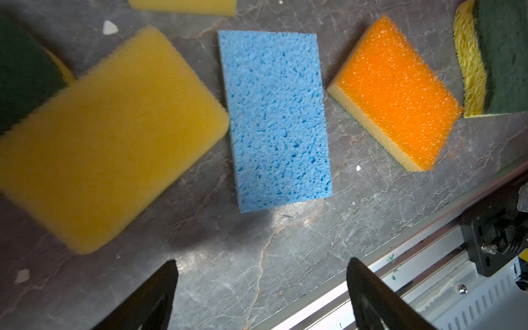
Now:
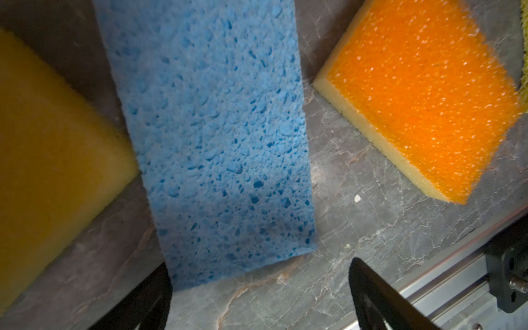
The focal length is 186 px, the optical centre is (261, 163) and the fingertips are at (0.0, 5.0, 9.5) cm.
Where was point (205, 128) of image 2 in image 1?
[267, 108]
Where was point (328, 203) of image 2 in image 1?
[338, 169]
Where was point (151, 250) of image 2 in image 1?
[224, 189]
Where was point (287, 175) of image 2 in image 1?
[313, 141]
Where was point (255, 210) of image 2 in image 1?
[293, 162]
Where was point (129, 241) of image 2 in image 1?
[212, 181]
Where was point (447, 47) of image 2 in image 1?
[405, 70]
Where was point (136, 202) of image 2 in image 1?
[219, 154]
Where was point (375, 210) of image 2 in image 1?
[371, 178]
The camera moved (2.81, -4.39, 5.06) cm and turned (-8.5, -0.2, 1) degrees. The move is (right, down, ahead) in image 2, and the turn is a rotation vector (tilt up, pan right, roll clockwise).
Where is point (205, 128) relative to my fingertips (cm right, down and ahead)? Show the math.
Match in image 1: (267, 108)
Lens distortion: small
Corrected for the turn = (267, 108) rotated by (8.5, 0.2, -1) degrees = (267, 76)
Parallax in x = 267 − 205 = 62 px
Pixels from centre = 267 − 261 = 6 px
Depth = (focal length × move right − pixels from centre × move ahead) ÷ parallax = (186 × 2.81 − 6 × 5.06) ÷ 62 = (522.66 − 30.36) ÷ 62 = 492.3 ÷ 62 = 7.9 cm
Right of the camera = (x − centre x) × depth ÷ focal length = (205 − 261) × 7.9 ÷ 186 = -2.4 cm
Down from the camera = (y − centre y) × depth ÷ focal length = (128 − 163) × 7.9 ÷ 186 = -1.5 cm
Offset = (right, down, depth) − fingertips = (-2.4, -1.5, 7.9) − (0.0, 5.0, 9.5) = (-2.4, -6.5, -1.6) cm
If I closed now, would that point be between the fingertips? no
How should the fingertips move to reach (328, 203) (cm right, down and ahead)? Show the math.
Match in image 1: (338, 169)
Lens distortion: small
Corrected for the turn = (338, 169) rotated by (8.5, 0.2, -1) degrees = (339, 140)
Parallax in y = 140 − 203 = -63 px
Pixels from centre = 140 − 163 = -23 px
Depth = (focal length × move down − pixels from centre × move ahead) ÷ parallax = (186 × (-4.39) − (-23) × 5.06) ÷ (-63) = (-816.54 − (-116.38)) ÷ (-63) = -700.16 ÷ (-63) = 11.1 cm
Right of the camera ≈ 4.0 cm
Down from the camera ≈ 2.2 cm
Offset = (right, down, depth) − fingertips = (4.0, 2.2, 11.1) − (0.0, 5.0, 9.5) = (4.0, -2.8, 1.6) cm
If I closed now, would that point be between the fingertips? no
